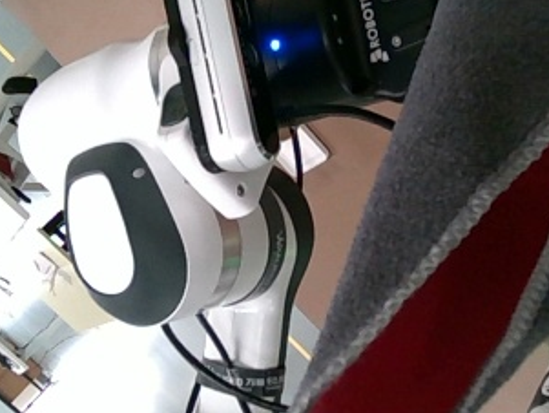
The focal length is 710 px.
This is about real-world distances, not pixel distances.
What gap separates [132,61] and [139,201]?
7.9 cm

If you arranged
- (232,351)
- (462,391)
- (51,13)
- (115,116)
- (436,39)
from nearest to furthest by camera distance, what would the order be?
1. (462,391)
2. (436,39)
3. (115,116)
4. (232,351)
5. (51,13)

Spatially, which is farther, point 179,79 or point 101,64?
point 101,64

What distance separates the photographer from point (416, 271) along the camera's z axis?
0.553ft

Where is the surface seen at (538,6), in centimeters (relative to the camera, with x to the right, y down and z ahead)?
(7.3, -5.5, 18.9)

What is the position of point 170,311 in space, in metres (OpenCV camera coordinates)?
(-0.060, 0.062, 0.420)

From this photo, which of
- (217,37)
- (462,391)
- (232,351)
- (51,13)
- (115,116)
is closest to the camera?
(462,391)

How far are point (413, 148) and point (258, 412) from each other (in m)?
0.42

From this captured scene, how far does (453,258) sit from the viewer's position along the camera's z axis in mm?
175

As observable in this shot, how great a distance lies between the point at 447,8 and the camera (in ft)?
0.66

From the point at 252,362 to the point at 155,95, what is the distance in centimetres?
23.9

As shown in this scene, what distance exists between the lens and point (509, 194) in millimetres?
177

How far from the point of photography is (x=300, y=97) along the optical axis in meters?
0.36

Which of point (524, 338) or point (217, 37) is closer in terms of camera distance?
point (524, 338)

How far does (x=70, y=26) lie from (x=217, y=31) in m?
0.94

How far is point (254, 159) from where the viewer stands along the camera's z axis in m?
0.36

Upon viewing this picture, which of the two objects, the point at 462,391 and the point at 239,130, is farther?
the point at 239,130

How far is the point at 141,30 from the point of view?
1085mm

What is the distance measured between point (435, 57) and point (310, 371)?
9.2cm

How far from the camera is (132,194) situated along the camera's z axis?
0.40 metres

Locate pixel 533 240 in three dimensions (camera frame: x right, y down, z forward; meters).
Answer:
(0.066, 0.009, 0.175)

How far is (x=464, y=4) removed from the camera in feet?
0.65

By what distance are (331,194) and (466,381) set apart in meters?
0.91
